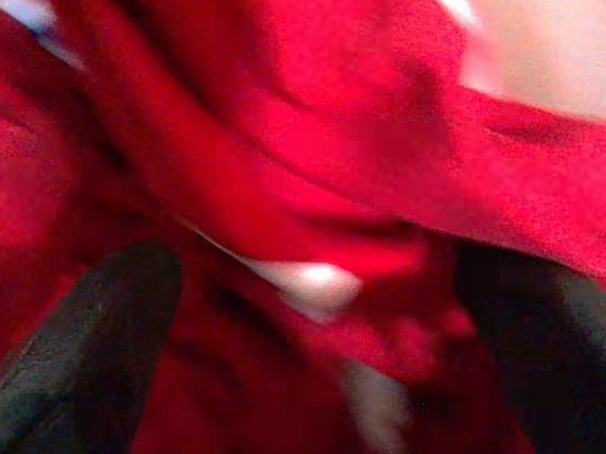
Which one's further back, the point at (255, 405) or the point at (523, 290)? The point at (255, 405)
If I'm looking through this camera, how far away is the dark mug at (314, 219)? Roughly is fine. I can't see the dark mug here.
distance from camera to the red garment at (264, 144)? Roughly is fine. Approximately 0.08 m
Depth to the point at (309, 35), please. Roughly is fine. Approximately 0.08 m
